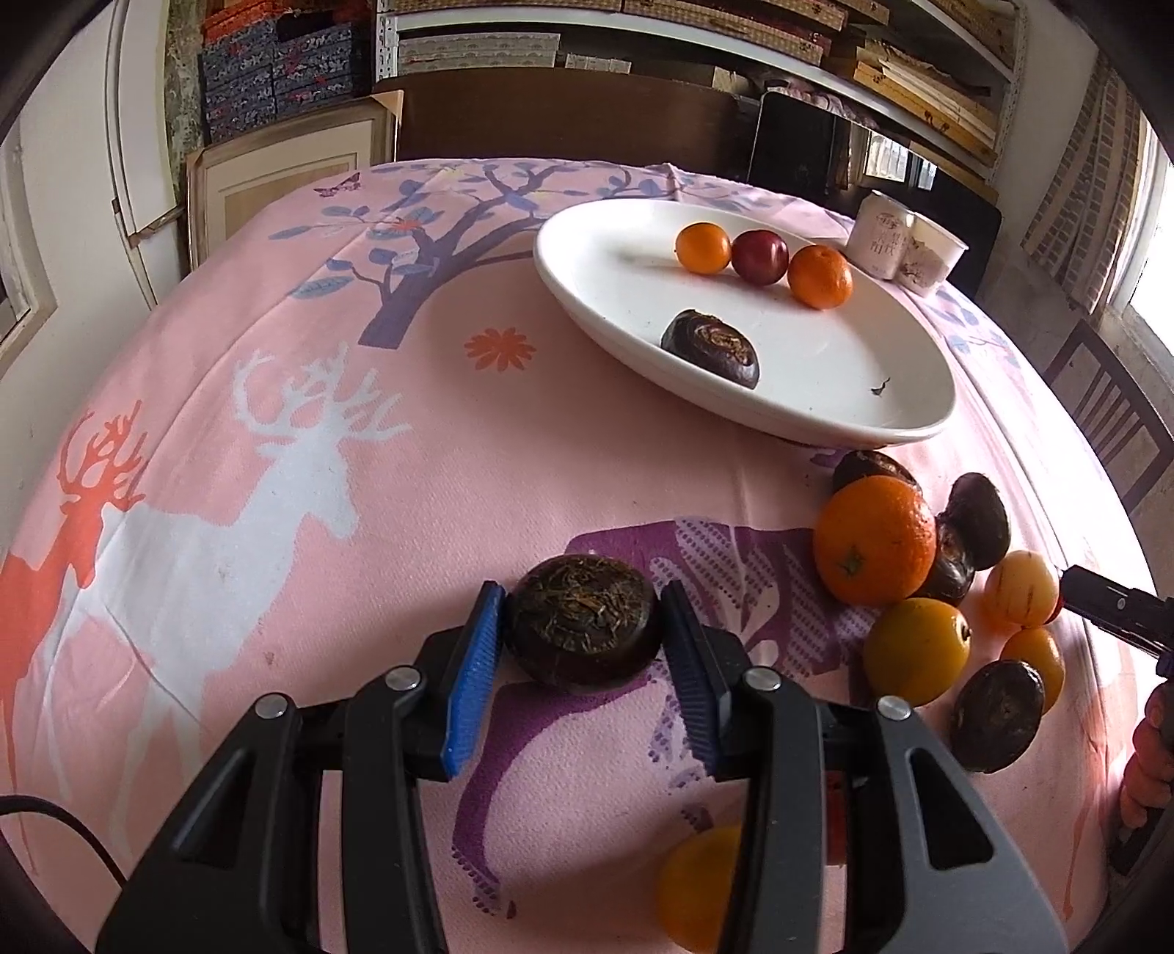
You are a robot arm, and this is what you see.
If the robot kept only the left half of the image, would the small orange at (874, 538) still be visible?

no

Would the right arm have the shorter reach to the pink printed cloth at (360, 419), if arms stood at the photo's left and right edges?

no

